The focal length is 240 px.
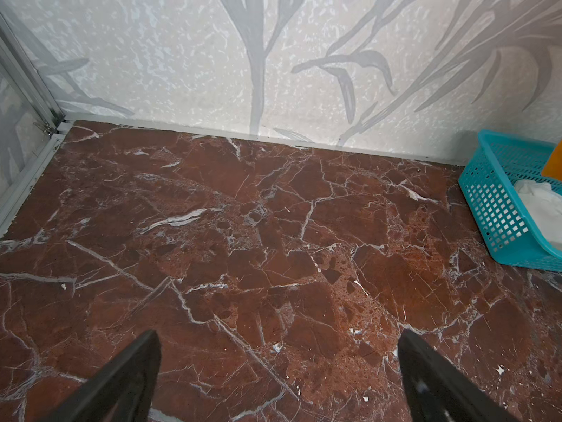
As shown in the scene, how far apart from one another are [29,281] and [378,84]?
0.61 meters

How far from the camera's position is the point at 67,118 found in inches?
18.08

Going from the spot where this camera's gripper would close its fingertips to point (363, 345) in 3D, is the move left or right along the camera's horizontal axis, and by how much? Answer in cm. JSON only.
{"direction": "right", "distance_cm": 11.4}

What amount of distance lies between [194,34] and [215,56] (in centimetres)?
4.0

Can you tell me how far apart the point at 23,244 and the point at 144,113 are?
28.7cm

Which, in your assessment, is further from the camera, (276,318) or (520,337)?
(520,337)

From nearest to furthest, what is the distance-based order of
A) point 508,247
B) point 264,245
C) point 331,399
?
point 331,399 → point 264,245 → point 508,247

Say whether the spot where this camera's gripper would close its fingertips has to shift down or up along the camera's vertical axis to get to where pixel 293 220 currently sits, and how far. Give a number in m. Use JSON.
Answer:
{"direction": "up", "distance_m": 0.035}

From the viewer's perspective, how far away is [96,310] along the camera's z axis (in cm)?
29.2

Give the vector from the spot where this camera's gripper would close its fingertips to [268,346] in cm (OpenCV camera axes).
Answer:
(-1.6, 11.3, 21.1)

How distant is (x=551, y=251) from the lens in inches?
13.26

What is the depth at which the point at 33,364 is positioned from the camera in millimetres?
257

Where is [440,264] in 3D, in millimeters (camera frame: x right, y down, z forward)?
(284, 90, 419)

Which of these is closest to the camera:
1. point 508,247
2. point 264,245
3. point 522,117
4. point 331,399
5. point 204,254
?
point 331,399

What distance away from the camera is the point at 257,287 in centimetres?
34.2

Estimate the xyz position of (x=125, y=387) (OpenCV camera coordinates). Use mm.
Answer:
(-50, 53, 76)

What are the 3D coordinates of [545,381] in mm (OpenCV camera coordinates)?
(388, 233, 346)

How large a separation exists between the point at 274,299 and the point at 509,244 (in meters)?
0.41

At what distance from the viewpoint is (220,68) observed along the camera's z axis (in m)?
0.42

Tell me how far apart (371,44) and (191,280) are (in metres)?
0.46

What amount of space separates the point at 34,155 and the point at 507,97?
0.94 meters

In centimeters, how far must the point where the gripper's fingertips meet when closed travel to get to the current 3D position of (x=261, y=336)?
24.0

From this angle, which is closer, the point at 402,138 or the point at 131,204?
the point at 131,204

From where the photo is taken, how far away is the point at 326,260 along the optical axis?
1.258 ft

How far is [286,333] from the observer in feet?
1.04

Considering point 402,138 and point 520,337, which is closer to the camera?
point 520,337

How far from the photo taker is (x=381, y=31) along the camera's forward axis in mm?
385
